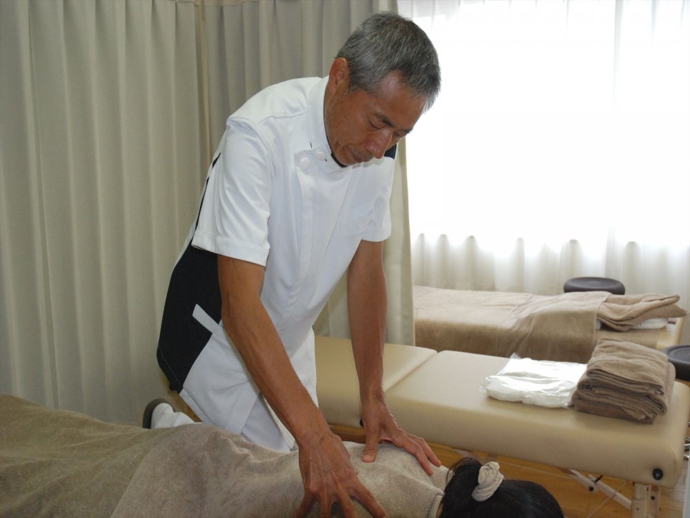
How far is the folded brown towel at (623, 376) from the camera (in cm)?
190.8
